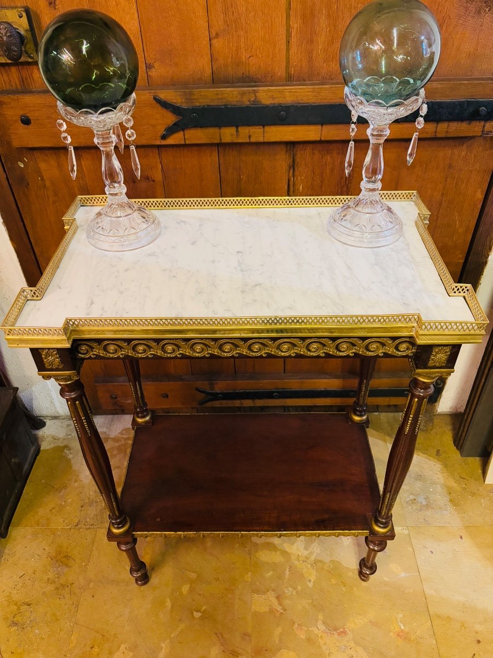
Looking at the green glass sphere at pixel column 88, row 60, how wide is it in centimeters? No need to be exact. Number only.

14

Determine the length of the scrolled bronze ornament at pixel column 240, row 348. I need it in centimeters. No need to be exact. Number only.

44

